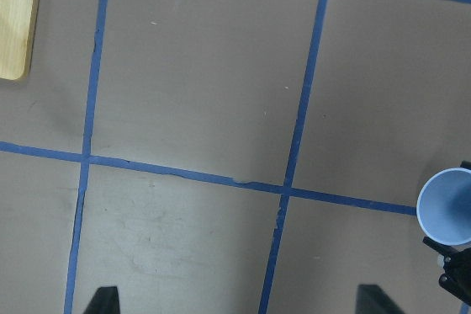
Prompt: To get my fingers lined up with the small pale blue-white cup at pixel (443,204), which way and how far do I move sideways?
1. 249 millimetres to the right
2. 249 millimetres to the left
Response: 1

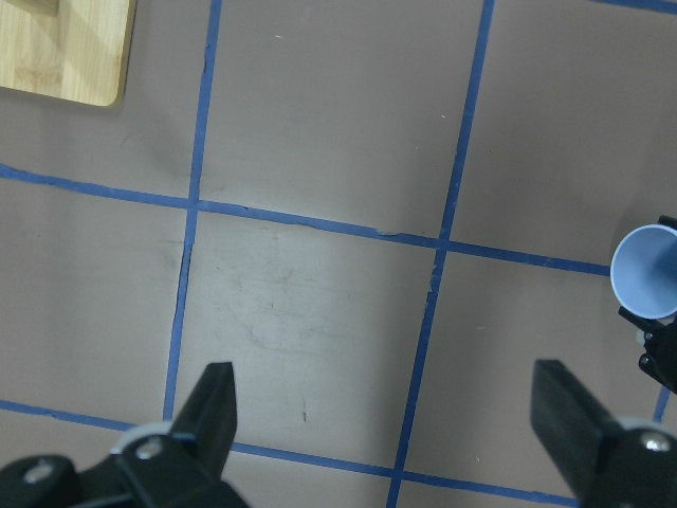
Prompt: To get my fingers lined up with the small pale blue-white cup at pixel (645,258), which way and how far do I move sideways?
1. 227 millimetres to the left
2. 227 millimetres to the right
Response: 2

